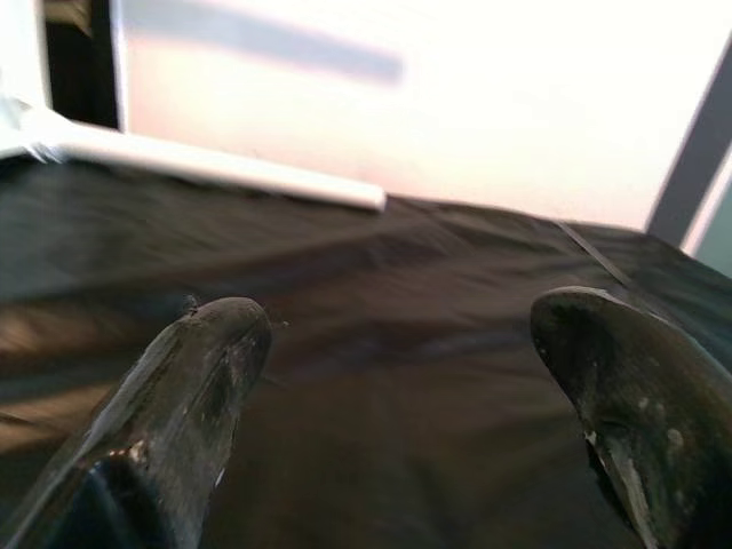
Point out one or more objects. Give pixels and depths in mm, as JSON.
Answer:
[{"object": "white wall", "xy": [515, 103], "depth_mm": 583}]

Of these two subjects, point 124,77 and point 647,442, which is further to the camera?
point 124,77

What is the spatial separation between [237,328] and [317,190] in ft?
1.367

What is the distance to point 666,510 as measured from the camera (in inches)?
2.45

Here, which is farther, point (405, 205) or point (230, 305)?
point (405, 205)

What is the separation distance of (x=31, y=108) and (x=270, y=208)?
0.249m

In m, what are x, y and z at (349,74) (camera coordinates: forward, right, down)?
(0.573, -0.022, -0.242)

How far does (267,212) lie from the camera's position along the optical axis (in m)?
0.438

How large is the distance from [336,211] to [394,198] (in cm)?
9.7

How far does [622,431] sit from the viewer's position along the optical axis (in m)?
0.070

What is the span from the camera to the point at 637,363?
6.8cm

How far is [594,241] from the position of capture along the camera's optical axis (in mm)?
494

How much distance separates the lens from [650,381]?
0.065m

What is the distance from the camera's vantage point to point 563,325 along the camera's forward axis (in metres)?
0.088

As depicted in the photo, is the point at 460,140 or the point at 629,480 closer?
the point at 629,480

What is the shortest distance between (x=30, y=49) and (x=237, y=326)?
19.64 inches

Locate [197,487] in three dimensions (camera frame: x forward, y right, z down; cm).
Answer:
(6.8, -2.5, 3.2)

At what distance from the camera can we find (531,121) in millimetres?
588
